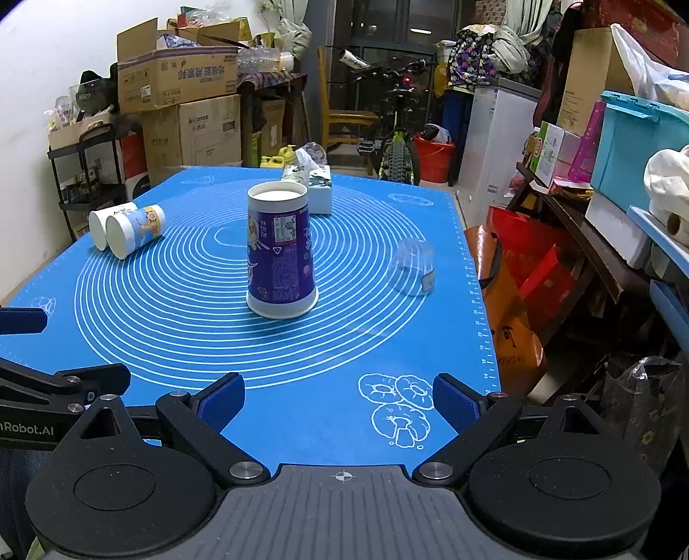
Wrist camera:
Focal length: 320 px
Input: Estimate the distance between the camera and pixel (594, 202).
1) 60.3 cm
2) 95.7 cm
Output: 1
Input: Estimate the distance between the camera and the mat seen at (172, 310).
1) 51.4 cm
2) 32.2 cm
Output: 2
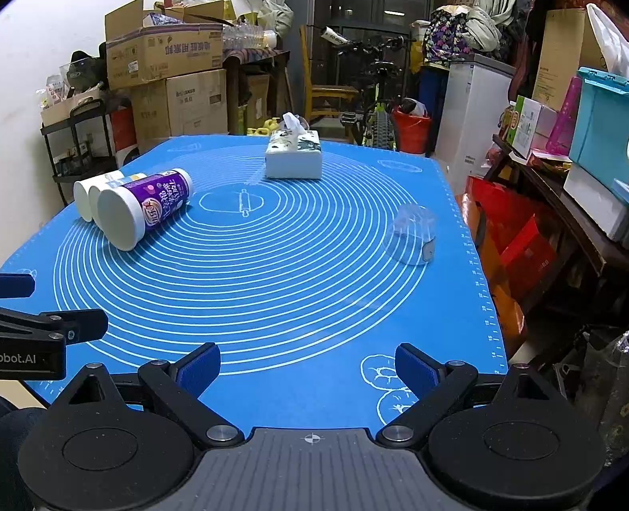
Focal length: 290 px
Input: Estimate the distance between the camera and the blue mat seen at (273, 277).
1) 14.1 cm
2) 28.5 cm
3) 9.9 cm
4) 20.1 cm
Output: 2
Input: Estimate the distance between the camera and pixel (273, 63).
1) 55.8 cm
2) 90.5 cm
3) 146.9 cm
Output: 3
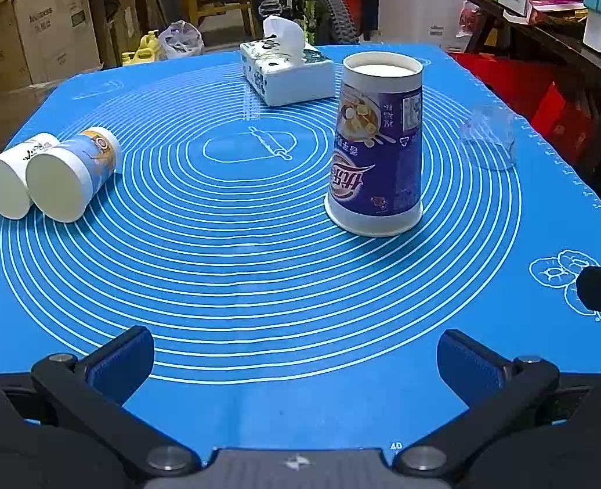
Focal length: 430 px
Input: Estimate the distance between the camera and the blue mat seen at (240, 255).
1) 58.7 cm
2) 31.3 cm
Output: 2
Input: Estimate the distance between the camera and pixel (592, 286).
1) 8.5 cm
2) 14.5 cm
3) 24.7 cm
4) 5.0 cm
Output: 2
